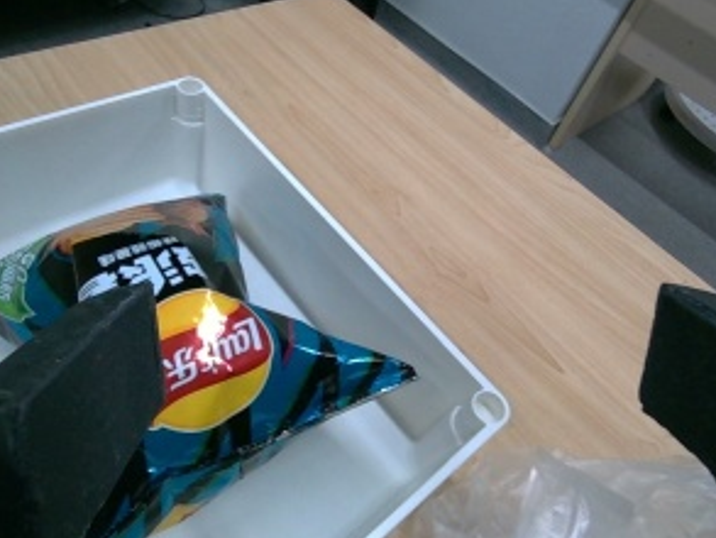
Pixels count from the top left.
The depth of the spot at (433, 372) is 28 cm.
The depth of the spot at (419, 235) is 42 cm.
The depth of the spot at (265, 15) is 56 cm.
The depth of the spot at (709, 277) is 134 cm.
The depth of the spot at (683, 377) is 9 cm.
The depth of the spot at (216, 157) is 37 cm.
